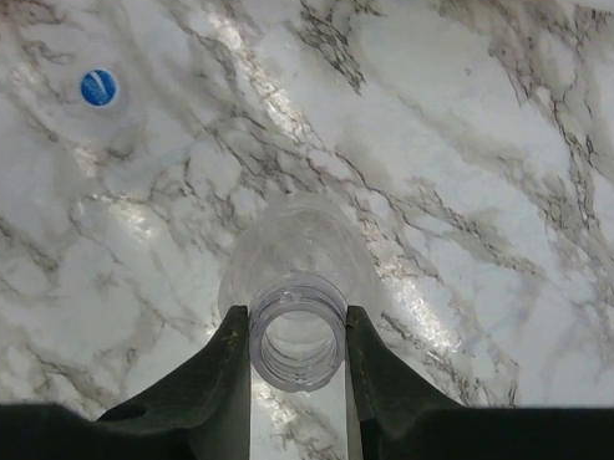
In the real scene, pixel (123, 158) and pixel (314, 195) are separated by 14.2 cm, point to point.
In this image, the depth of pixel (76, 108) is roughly 36.1 cm.
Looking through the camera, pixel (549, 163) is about 36.6 cm away.
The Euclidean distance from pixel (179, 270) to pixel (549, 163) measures 29.1 cm.
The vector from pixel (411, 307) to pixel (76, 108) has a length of 28.9 cm.
